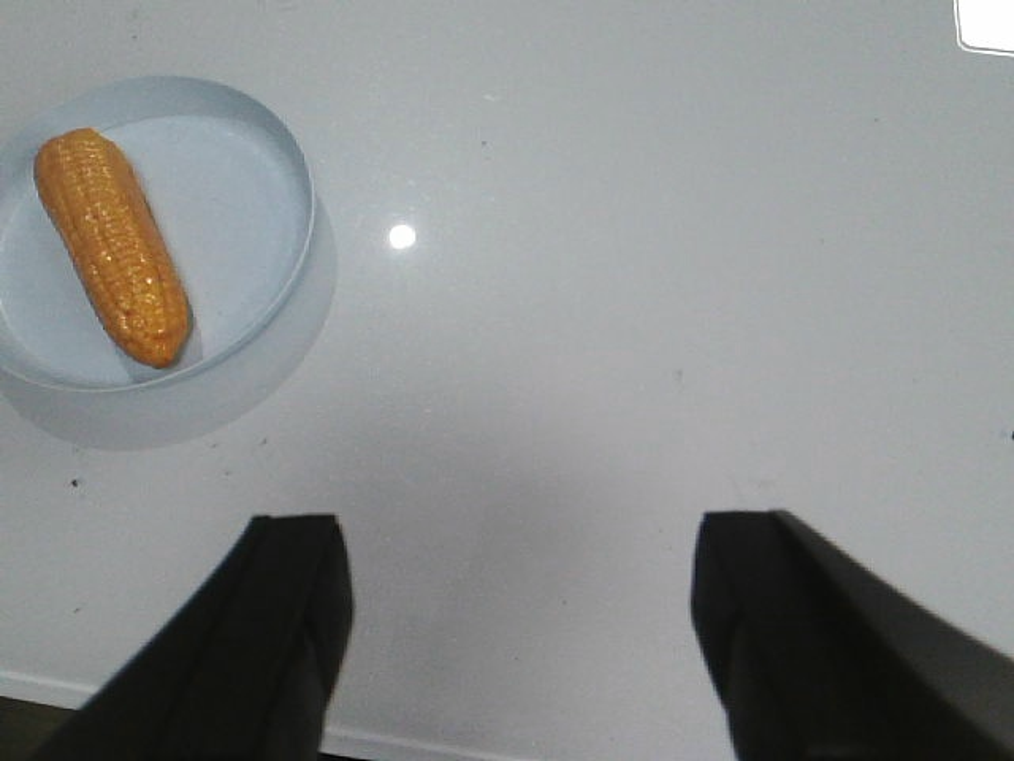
Before grasping, the arm should get the corn into the image centre. Should the camera yaw left or right?
Options: right | left
left
Is the strip of image to the left of the corn narrower than the strip to its right?
Options: yes | no
yes
